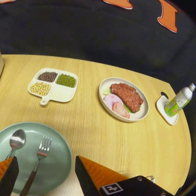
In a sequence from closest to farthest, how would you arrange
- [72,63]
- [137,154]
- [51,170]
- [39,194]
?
[39,194] → [51,170] → [137,154] → [72,63]

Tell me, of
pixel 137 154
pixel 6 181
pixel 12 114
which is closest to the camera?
pixel 6 181

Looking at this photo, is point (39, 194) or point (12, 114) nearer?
point (39, 194)

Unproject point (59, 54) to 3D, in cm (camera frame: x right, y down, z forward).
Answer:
(-19.7, -29.7, 65.6)

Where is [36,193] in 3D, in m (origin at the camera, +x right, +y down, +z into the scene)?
(-0.099, 0.228, 0.159)

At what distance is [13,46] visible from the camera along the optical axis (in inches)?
23.26

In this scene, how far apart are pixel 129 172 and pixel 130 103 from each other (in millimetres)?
254

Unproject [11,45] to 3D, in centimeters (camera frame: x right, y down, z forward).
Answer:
(-50.1, -41.4, 58.3)

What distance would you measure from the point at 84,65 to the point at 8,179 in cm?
57.9

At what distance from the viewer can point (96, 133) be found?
33.5 centimetres

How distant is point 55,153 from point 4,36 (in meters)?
0.805

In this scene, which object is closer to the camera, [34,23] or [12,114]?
[12,114]

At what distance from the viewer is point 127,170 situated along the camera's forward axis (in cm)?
28.2

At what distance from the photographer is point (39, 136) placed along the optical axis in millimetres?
266

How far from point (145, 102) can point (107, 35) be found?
1.317ft

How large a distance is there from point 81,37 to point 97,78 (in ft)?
0.899

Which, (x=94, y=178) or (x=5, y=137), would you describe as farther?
(x=5, y=137)

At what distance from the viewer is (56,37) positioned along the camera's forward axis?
1.880 ft

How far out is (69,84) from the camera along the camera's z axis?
43.5 cm

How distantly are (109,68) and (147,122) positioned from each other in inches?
13.93

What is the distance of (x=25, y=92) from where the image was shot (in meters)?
0.368

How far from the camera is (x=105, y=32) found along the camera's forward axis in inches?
21.66

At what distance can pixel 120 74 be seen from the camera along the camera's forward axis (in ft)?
1.999
